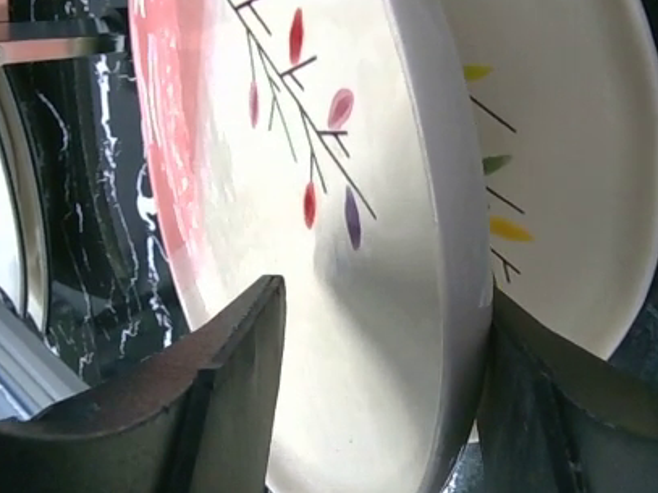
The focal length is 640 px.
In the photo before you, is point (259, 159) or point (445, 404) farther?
point (259, 159)

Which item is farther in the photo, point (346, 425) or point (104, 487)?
point (346, 425)

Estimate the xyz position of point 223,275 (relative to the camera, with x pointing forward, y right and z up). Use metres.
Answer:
(0.239, -0.038, -0.010)

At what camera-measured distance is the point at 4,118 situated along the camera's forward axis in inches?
14.29

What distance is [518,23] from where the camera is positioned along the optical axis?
152 millimetres

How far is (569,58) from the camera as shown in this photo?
0.145 m

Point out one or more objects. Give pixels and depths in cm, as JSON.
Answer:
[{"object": "top pink-and-cream plate", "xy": [325, 57], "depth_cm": 14.1}]

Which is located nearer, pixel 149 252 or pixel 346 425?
pixel 346 425

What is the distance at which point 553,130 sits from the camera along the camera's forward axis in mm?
155

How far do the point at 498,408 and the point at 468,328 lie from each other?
0.55 inches

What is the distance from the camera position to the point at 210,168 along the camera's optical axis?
22.2 cm

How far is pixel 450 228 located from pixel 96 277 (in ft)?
1.134

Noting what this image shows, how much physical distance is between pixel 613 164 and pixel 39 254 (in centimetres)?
35.5

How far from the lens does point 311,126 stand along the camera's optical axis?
0.508ft

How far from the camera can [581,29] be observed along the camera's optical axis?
141mm

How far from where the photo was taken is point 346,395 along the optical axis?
0.546 ft

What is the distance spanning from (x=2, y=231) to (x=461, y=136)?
382 mm

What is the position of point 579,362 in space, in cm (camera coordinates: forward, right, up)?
(8.9, 3.6, -1.7)
